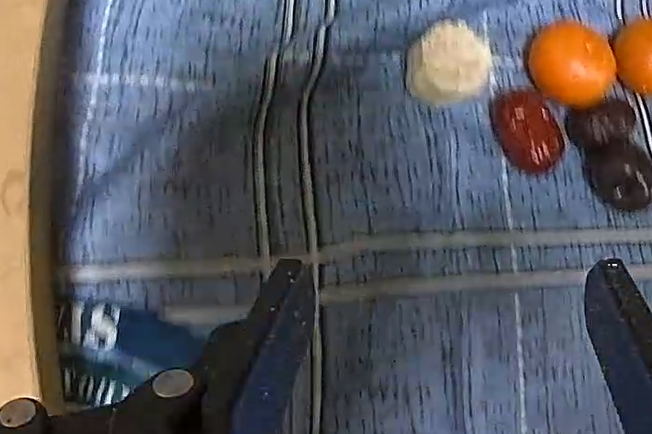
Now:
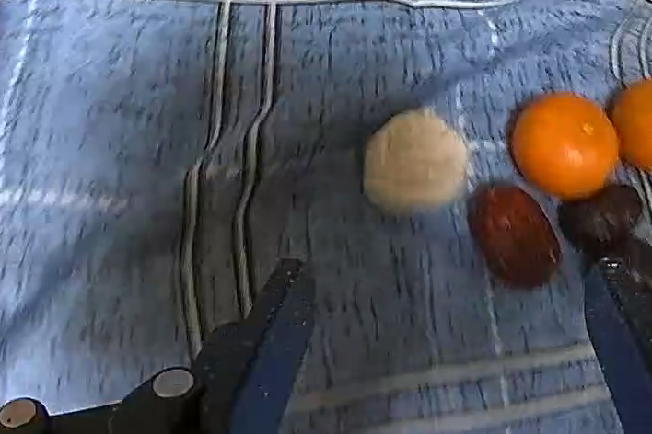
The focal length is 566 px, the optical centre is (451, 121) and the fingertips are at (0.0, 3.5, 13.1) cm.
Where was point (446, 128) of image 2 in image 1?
[474, 39]
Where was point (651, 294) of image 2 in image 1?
[640, 194]
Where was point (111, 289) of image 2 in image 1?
[194, 149]
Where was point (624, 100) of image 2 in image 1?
[624, 34]
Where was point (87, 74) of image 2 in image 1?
out of view
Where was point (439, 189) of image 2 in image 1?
[467, 85]
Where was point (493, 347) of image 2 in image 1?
[506, 220]
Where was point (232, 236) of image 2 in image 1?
[297, 113]
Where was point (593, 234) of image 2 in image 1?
[593, 137]
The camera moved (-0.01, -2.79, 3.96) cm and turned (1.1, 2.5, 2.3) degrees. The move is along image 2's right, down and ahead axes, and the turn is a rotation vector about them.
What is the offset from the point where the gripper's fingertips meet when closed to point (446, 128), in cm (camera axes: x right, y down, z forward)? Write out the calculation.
Same point in image 1: (474, 39)
Lens distortion: small
Without the rotation = (474, 39) rotated by (-1.1, -2.5, -2.3) degrees = (446, 50)
Shift in y = 50 − 128 = -78 px
Pixels from centre = 50 − 121 = -71 px
Depth = (focal length × move down − pixels from centre × move ahead) ÷ shift = (566 × (-2.79) − (-71) × 3.96) ÷ (-78) = (-1579.14 − (-281.16)) ÷ (-78) = -1297.98 ÷ (-78) = 16.6 cm
Right of the camera = (x − centre x) × depth ÷ focal length = (446 − 451) × 16.6 ÷ 566 = -0.1 cm
Down from the camera = (y − centre y) × depth ÷ focal length = (128 − 121) × 16.6 ÷ 566 = 0.2 cm
Offset = (right, down, depth) − fingertips = (-0.1, 0.2, 16.6) − (0.0, 3.5, 13.1) = (-0.1, -3.3, 3.5) cm
Between the fingers? no
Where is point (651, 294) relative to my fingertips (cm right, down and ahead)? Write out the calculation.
Same point in image 1: (640, 194)
Lens distortion: too large to triangulate
Estimated depth ≈ 16.2 cm
Right of the camera ≈ 6.2 cm
Down from the camera ≈ 5.4 cm
Offset = (right, down, depth) − fingertips = (6.2, 5.4, 16.2) − (0.0, 3.5, 13.1) = (6.2, 1.9, 3.1) cm
Between the fingers? no
